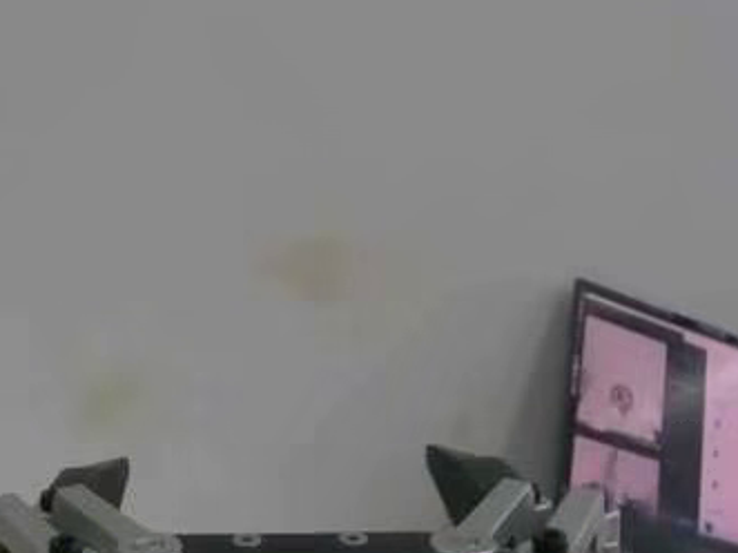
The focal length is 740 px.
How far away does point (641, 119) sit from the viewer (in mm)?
899

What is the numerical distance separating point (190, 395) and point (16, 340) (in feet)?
0.572

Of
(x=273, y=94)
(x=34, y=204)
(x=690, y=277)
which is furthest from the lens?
(x=690, y=277)

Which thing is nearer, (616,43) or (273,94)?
(273,94)

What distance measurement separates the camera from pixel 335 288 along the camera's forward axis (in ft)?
2.495

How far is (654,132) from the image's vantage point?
0.907 metres

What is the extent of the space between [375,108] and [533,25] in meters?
0.208

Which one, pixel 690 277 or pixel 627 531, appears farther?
pixel 690 277

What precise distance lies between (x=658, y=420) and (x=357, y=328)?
1.126 feet

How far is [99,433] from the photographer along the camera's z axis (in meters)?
0.672

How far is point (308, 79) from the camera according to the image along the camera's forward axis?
2.445 ft

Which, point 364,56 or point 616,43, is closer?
point 364,56

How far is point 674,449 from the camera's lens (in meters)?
0.840

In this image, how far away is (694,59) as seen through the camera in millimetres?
926

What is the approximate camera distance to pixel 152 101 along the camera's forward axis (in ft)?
2.254

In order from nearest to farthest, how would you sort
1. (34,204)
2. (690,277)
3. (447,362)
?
(34,204) → (447,362) → (690,277)

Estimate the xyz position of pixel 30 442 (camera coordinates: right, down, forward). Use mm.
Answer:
(-319, 156, 647)

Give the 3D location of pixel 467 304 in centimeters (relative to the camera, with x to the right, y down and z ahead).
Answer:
(10.1, 3.0, 81.9)

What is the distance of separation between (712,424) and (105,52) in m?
0.757

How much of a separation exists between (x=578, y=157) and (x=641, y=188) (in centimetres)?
9.0

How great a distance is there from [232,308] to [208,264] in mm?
51

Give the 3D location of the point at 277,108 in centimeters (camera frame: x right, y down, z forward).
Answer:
(-9.3, -16.8, 73.4)

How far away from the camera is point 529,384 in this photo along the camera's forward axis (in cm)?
85.1
